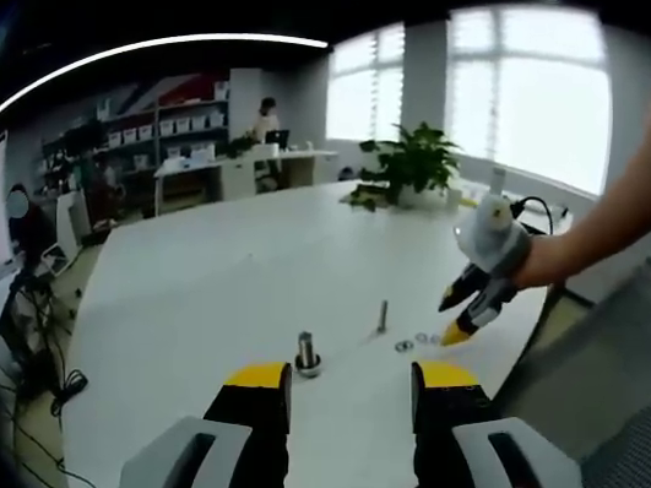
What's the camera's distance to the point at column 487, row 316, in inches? ~9.9 inches.
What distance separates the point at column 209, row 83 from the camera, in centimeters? ~423.8 centimeters.
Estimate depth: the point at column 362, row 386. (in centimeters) ~29.8 centimeters.
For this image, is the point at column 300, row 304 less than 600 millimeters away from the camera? Yes.
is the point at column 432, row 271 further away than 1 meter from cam No.
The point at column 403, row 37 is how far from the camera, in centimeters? ~237.2 centimeters.
